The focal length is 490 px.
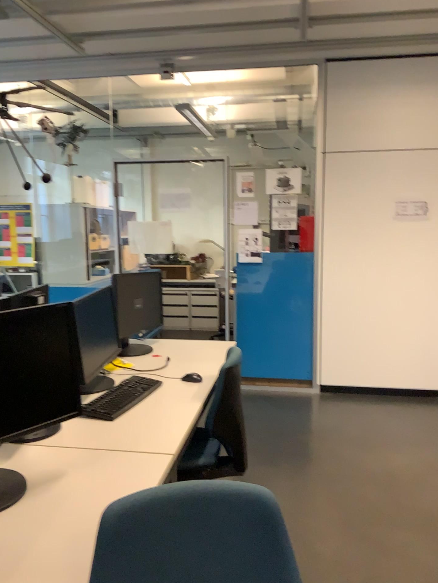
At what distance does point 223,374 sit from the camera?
84.4 inches

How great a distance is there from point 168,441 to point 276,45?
3076mm

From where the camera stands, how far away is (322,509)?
2550 mm

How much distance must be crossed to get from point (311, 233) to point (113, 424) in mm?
2956

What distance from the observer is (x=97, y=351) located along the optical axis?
230 cm

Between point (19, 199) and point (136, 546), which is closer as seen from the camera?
point (136, 546)

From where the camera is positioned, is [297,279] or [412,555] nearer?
[412,555]

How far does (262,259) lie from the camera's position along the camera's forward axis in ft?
14.3

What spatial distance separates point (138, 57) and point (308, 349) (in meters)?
2.81

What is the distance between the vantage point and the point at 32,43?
3.73 meters

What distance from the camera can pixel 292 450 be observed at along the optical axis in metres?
3.23

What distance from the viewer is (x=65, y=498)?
1.38 m

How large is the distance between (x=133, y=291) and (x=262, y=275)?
1742 millimetres

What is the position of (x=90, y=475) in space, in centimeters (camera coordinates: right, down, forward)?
(-39, 56, 150)

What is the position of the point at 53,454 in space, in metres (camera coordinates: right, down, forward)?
(-0.55, 0.54, 1.64)

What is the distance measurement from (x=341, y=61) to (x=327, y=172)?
2.88ft

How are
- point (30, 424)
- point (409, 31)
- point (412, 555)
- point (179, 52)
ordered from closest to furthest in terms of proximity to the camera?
1. point (30, 424)
2. point (412, 555)
3. point (409, 31)
4. point (179, 52)

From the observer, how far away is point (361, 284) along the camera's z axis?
13.9 feet

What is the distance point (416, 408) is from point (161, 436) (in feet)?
9.43

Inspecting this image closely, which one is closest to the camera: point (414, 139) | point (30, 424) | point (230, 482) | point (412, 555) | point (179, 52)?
point (230, 482)

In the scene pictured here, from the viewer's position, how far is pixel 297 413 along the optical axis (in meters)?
3.90

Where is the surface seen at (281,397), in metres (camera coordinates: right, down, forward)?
(0.54, 0.92, 4.27)

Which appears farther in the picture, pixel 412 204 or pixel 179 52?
pixel 412 204
